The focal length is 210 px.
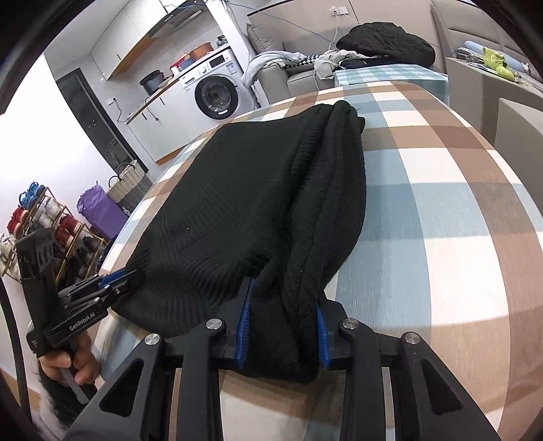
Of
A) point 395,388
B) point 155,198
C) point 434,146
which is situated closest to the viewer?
point 395,388

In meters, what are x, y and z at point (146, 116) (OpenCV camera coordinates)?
(-2.083, -1.837, 2.363)

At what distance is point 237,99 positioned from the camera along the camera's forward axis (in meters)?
2.018

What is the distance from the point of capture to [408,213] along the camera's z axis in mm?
157

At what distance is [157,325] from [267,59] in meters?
2.275

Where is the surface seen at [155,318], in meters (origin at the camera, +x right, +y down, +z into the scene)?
(-0.118, 0.076, 0.160)

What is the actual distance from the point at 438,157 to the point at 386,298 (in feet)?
0.587

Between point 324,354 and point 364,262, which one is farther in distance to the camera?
point 364,262

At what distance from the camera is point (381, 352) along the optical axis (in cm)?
6.4

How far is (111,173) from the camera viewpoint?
5.451 feet

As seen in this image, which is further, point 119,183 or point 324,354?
point 119,183

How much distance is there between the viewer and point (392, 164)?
8.02 inches

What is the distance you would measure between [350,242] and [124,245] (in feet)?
1.377

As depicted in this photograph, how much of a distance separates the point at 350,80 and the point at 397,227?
1.270 meters

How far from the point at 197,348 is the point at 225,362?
1.1 cm

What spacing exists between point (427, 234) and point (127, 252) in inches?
17.54

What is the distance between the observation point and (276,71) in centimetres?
159.5

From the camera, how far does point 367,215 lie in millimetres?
173

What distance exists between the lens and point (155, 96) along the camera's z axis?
2083mm

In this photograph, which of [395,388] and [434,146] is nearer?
[395,388]

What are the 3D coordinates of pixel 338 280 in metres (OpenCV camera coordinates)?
(0.041, 0.032, 0.147)

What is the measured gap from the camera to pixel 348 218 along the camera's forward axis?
15.9 centimetres

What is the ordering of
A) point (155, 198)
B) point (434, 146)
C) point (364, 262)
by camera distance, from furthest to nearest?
point (155, 198) > point (434, 146) > point (364, 262)
